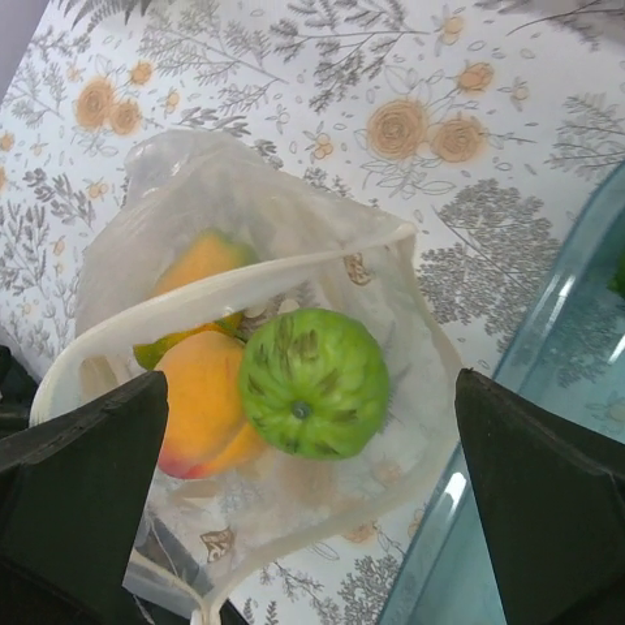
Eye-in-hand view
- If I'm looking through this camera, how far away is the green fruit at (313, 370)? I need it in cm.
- The range from the camera to the green fruit at (313, 370) is 21.9 centimeters.
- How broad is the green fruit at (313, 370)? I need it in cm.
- The green fruit at (313, 370) has a width of 6.8 centimeters.
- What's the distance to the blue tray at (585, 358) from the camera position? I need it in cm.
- The blue tray at (585, 358) lies at roughly 28.0 centimeters from the camera.
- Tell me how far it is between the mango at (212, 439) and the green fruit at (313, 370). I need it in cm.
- The segment joining the mango at (212, 439) and the green fruit at (313, 370) has a length of 7.9 centimeters.
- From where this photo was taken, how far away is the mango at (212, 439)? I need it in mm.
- In this image, the depth of the mango at (212, 439) is roughly 263 millimeters.
